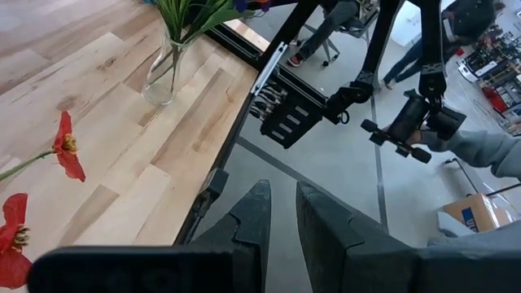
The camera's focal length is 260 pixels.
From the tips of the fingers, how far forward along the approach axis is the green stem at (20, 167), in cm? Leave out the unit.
21.0
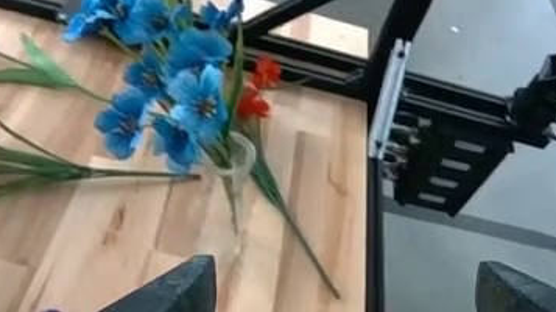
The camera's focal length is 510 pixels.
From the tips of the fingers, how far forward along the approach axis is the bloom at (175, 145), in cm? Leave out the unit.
15.3
